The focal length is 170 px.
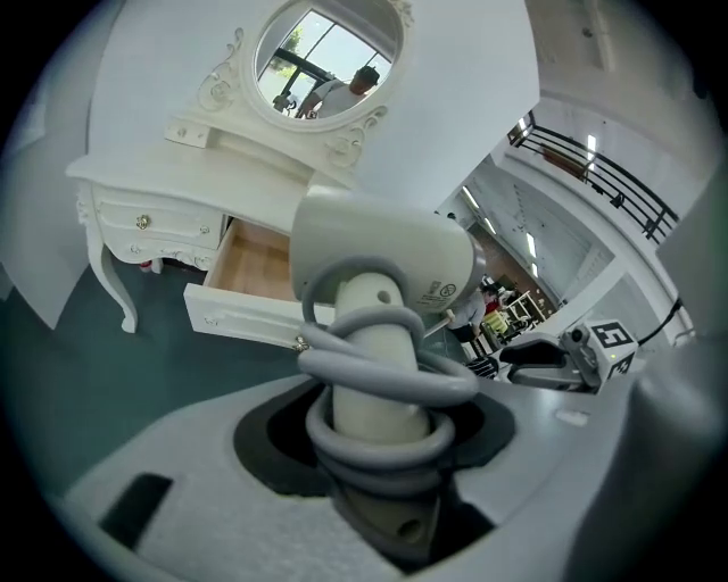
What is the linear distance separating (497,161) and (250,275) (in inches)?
143.93

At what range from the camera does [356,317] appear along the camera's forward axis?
82 millimetres

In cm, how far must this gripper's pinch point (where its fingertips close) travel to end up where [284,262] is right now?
45.9

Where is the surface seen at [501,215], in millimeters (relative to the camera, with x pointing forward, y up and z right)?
(3789, 2046, 3669)

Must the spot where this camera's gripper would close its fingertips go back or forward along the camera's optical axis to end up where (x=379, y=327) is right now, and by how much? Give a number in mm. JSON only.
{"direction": "back", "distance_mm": 29}

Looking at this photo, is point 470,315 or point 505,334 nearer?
point 470,315

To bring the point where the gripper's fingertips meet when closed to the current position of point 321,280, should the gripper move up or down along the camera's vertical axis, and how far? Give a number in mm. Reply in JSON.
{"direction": "up", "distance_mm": 59}

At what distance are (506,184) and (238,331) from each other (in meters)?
4.52

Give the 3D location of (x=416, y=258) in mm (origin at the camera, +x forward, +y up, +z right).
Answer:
(103, 19, 31)

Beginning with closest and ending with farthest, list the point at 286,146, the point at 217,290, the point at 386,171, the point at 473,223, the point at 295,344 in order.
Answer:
the point at 217,290 < the point at 295,344 < the point at 286,146 < the point at 386,171 < the point at 473,223

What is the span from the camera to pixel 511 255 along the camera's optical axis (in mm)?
4511

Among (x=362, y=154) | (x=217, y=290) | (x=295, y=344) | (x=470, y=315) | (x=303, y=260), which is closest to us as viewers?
(x=303, y=260)

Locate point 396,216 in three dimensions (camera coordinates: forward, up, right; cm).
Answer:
(10.2, 4.6, 1.8)

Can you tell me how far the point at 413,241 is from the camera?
101 millimetres

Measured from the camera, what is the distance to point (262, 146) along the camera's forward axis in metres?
0.45

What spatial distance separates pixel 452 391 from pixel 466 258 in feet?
0.28

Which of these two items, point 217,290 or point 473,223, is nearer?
point 217,290

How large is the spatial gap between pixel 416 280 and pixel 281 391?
99 mm

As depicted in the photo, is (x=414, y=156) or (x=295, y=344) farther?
(x=414, y=156)

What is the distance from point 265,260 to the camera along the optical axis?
1.408 feet

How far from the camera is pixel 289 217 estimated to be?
391mm

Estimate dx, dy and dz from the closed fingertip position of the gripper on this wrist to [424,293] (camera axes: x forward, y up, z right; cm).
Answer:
(0.1, 5.1, 3.0)

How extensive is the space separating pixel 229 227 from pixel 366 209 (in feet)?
1.28

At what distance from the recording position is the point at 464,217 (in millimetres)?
4717

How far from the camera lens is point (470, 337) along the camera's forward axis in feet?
7.73

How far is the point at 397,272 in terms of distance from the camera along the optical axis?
101 millimetres

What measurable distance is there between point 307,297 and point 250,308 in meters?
0.20
